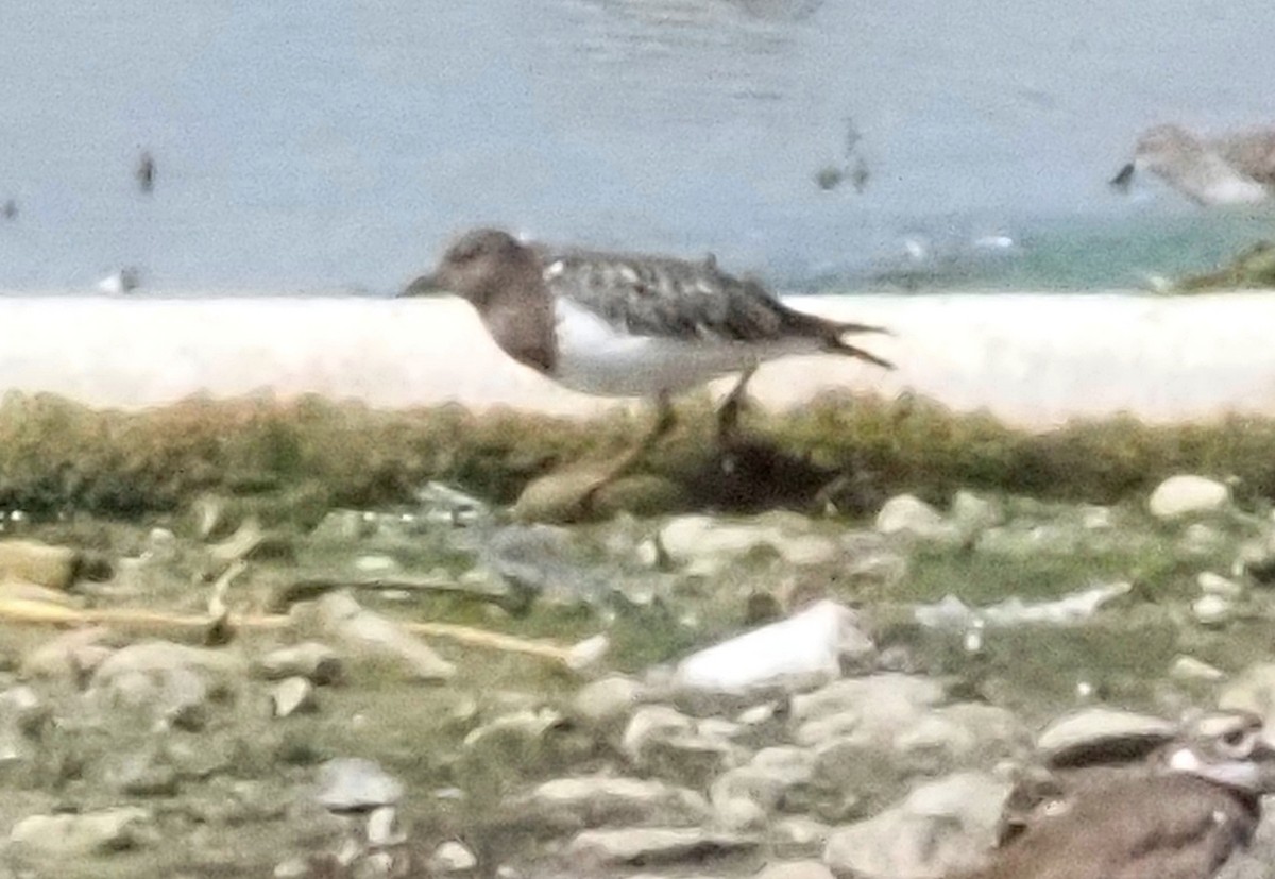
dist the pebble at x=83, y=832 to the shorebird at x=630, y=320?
0.33 meters
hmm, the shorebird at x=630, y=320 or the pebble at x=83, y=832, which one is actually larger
the shorebird
